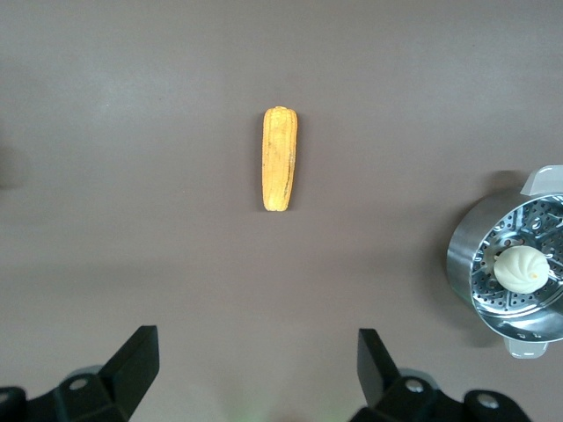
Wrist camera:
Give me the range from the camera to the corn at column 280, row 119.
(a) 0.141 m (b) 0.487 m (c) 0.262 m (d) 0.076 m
(b)
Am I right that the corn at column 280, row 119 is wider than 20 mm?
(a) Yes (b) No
(a)
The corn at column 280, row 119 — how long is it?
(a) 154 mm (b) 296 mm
(a)
